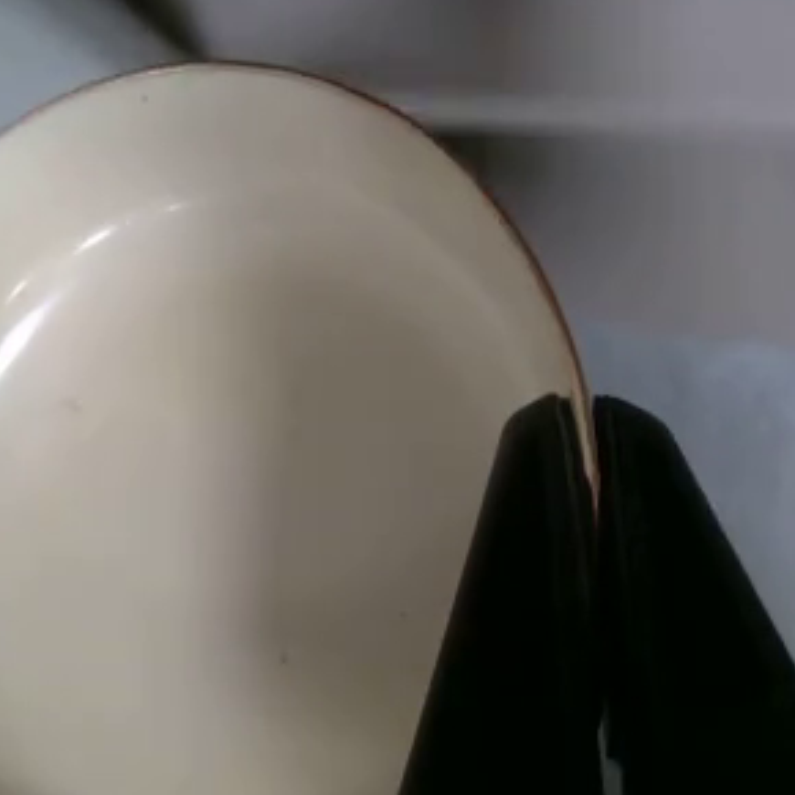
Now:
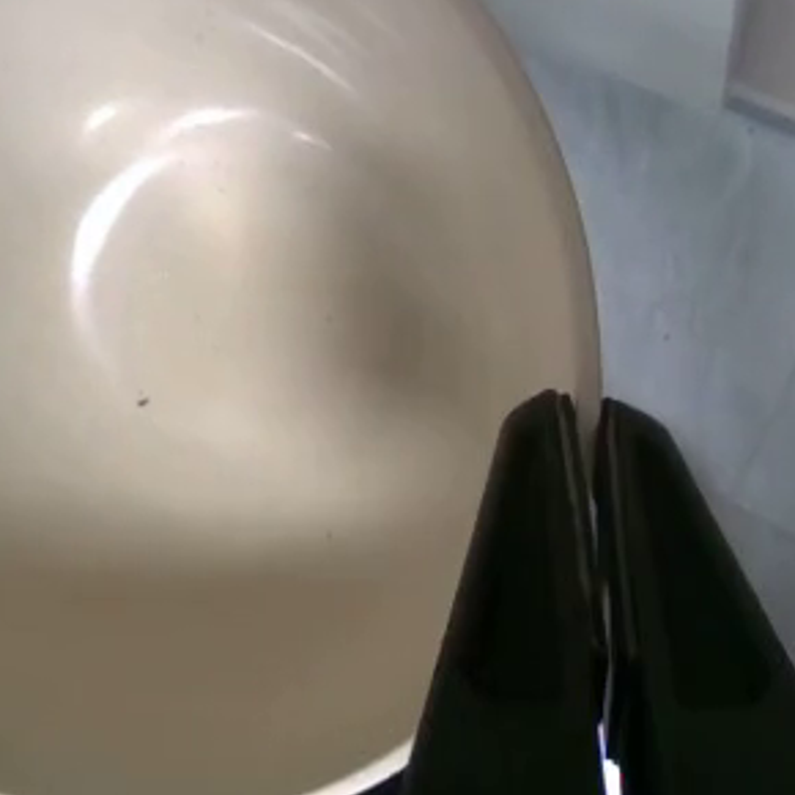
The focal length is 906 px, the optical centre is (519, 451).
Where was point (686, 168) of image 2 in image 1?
hidden
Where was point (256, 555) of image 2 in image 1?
out of view
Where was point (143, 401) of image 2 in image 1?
out of view
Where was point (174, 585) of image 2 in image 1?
out of view
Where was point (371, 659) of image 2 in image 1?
out of view
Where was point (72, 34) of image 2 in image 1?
out of view
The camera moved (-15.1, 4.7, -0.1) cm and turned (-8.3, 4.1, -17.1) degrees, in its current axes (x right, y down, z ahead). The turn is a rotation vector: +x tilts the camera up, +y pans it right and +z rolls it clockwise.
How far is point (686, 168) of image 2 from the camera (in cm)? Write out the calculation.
In image 1: hidden, so can't triangulate
Depth by eye ≈ 67.0 cm
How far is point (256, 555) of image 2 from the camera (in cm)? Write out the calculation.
In image 1: out of view, so can't triangulate
Depth by eye ≈ 19.6 cm
